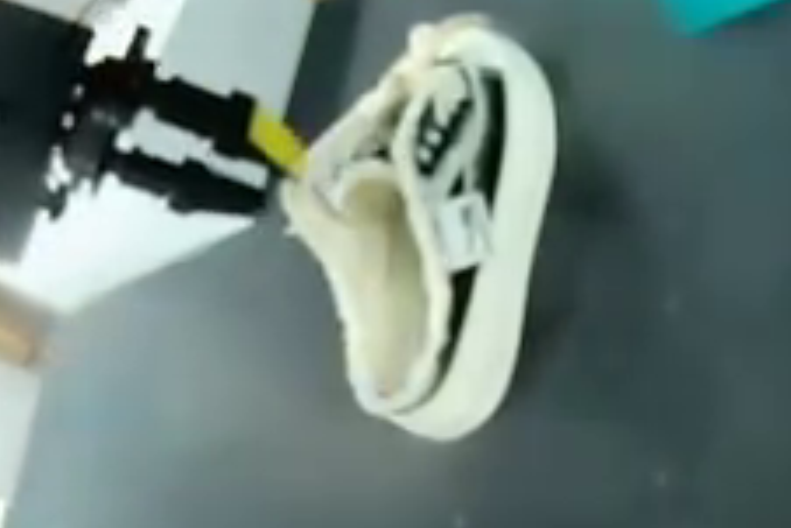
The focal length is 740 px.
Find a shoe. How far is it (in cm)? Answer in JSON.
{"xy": [435, 232], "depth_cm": 35.0}
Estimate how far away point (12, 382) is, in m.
1.543
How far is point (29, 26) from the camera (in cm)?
28.9
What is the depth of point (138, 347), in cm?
67.6
